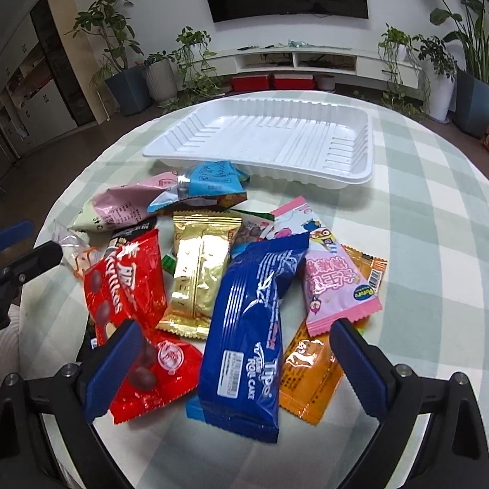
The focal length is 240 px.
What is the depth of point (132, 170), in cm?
31.5
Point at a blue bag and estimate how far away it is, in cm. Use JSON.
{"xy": [241, 361], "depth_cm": 11.5}
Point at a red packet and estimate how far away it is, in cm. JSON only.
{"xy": [123, 286], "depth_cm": 14.0}
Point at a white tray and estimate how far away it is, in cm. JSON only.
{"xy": [308, 143], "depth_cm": 27.4}
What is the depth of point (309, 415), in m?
0.11
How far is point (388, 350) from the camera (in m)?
0.12
